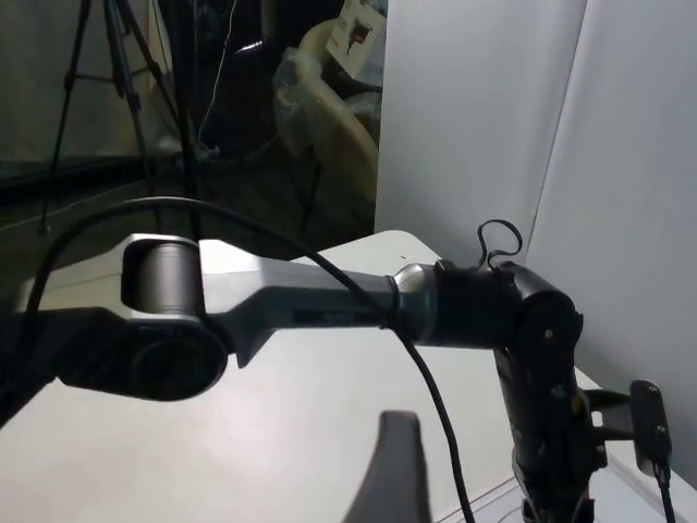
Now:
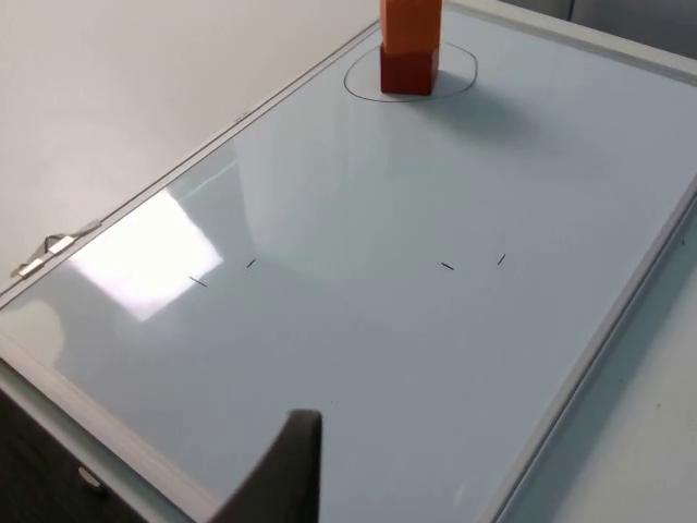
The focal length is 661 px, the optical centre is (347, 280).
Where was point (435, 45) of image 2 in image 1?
out of view
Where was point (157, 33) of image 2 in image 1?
[330, 398]
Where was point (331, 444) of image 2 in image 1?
out of view
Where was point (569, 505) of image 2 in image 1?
out of view
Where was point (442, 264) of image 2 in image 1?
out of view
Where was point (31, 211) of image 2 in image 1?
out of view
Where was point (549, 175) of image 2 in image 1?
out of view
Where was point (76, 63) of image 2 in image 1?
[252, 412]
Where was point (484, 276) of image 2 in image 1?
out of view
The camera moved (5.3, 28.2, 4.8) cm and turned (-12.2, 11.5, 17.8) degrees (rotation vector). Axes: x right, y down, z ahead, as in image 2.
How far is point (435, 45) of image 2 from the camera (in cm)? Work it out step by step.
In image 1: out of view, so can't triangulate
Depth ~ 59.9 cm
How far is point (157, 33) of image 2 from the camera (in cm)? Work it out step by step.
In image 1: (330, 398)
Lens distortion: small
Without the rotation = (330, 398) rotated by (12.2, -11.5, -17.8) degrees = (213, 279)
Shift in y = 279 - 33 = 246 px
Pixels from centre = 279 - 280 = -1 px
Depth = (focal length * move down - pixels from centre * move ahead) / shift = (661 * 28.2 - (-1) * 4.8) / 246 = (18640.2 - (-4.8)) / 246 = 18645 / 246 = 75.8 cm
